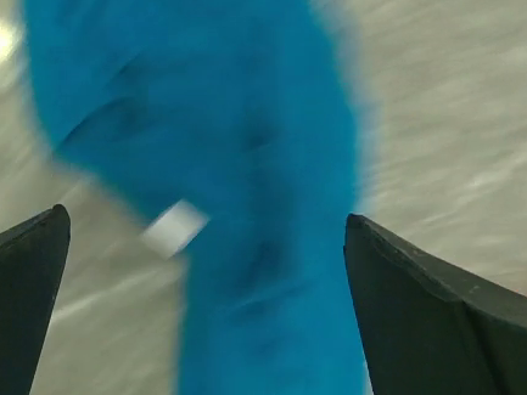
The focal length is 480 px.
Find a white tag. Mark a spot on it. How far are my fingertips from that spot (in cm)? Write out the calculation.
Where the fingertips would meet: at (205, 222), depth ~ 14.9 cm
White tag: at (171, 232), depth ~ 31.3 cm
Ahead = object depth - fingertip depth = 31.3 - 14.9 = 16.4 cm
Right of the fingertips ~ -2.9 cm
Down from the fingertips ~ 2.6 cm
Straight-line distance = sqrt(ahead**2 + right**2 + down**2) = sqrt(16.4**2 + (-2.9)**2 + 2.6**2) = 16.9 cm
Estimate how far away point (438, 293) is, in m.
0.084
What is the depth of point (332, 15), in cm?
33.5
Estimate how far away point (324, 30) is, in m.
0.335
